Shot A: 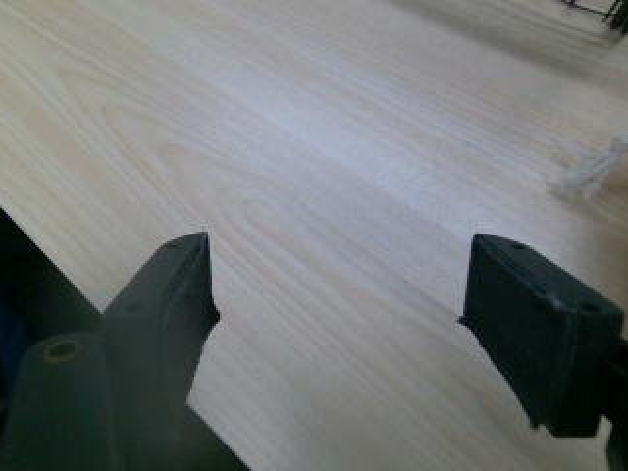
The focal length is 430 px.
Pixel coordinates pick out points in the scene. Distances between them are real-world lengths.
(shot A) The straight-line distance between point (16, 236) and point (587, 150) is 33.0 centimetres.
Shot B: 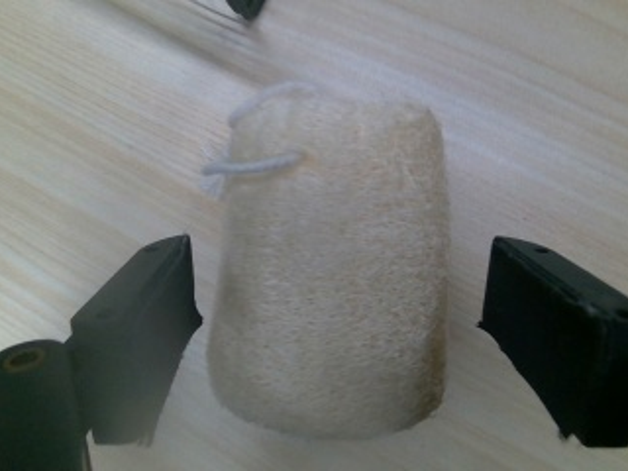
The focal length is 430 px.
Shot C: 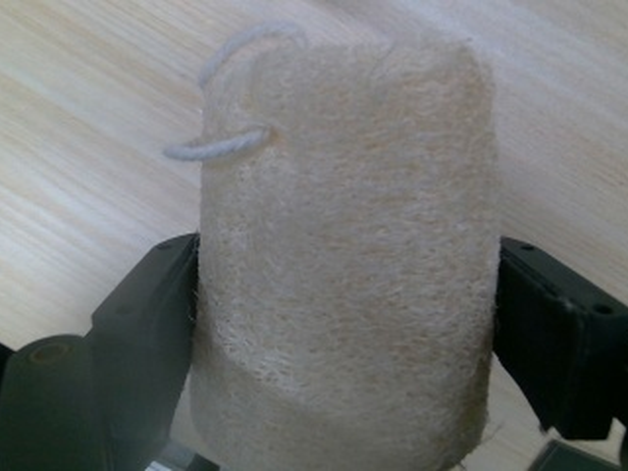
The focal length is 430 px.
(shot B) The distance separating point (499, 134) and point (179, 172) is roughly 11.5 centimetres.
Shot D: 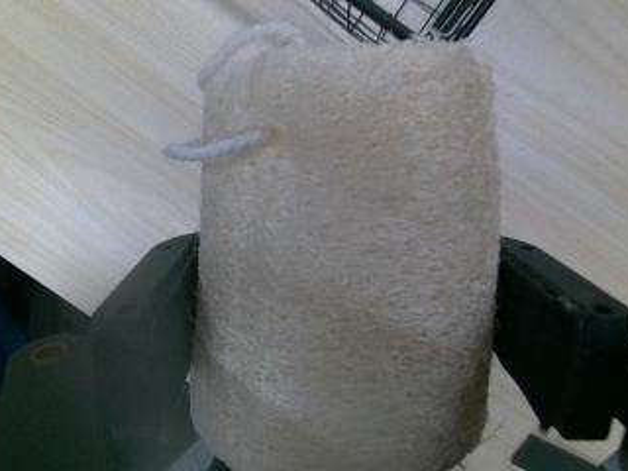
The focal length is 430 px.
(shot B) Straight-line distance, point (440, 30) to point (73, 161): 14.3 centimetres.
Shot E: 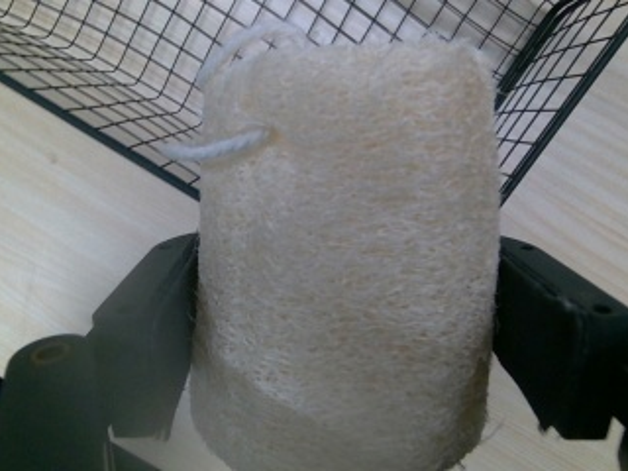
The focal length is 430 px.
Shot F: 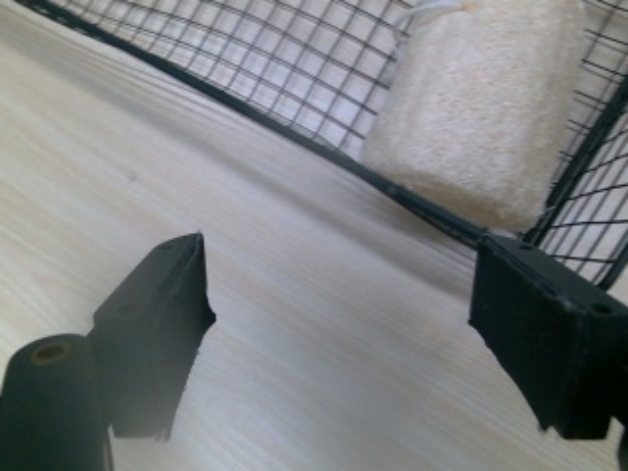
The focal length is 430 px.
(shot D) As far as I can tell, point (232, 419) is 8.0 centimetres from the camera.
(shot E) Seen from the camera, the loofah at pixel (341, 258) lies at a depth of 6.9 centimetres.
